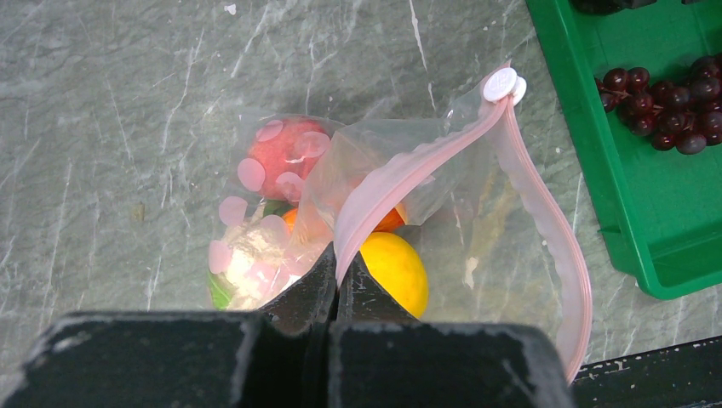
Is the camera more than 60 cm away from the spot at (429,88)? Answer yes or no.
no
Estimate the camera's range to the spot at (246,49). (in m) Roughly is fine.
0.37 m
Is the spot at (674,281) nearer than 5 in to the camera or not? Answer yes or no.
no
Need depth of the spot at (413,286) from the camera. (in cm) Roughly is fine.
27 cm
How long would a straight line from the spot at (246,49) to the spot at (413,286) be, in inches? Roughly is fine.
11 in
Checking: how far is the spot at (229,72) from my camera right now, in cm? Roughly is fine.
37 cm
